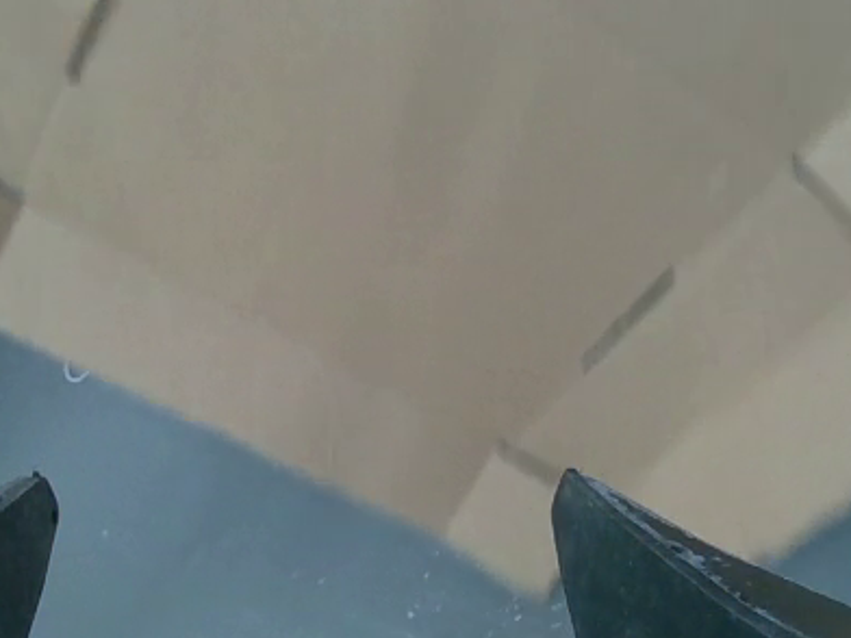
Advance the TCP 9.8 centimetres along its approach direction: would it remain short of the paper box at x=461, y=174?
yes

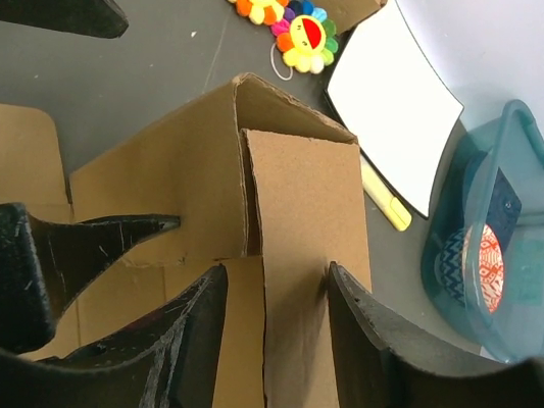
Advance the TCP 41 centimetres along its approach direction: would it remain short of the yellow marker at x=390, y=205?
no

